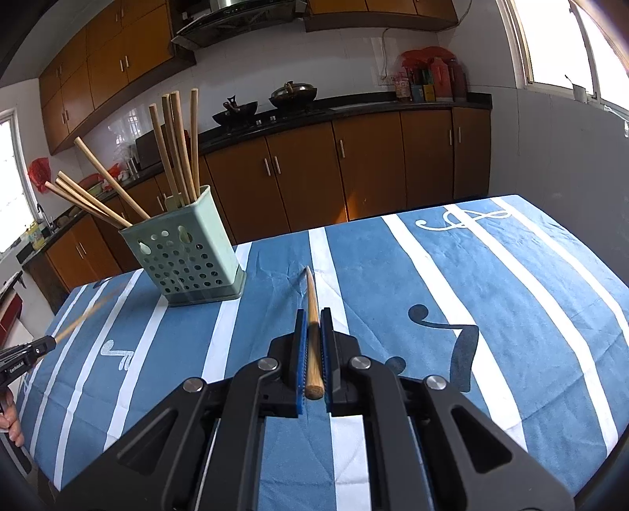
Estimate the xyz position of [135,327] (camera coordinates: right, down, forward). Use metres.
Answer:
(-0.282, 0.113, 0.294)

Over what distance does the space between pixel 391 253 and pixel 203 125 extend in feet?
6.26

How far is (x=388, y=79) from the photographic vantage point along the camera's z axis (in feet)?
4.90

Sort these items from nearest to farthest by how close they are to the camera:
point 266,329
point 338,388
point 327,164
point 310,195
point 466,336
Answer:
1. point 338,388
2. point 466,336
3. point 266,329
4. point 327,164
5. point 310,195

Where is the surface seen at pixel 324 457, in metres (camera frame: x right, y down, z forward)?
(0.008, 0.155, 0.138)

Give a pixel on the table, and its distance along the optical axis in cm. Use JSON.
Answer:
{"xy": [511, 295], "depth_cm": 21.6}

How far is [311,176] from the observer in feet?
4.52

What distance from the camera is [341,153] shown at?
130.9cm

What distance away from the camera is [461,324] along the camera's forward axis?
0.21 metres

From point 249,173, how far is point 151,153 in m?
1.08

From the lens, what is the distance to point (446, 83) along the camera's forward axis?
118.6 centimetres

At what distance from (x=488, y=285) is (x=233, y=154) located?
53.54 inches

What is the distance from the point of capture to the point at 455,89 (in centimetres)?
122.6

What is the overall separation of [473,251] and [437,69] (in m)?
1.66

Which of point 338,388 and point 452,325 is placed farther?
point 452,325

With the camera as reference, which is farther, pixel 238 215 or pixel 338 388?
pixel 238 215

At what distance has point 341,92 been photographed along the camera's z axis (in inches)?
61.26

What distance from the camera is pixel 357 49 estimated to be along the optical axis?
4.429 ft
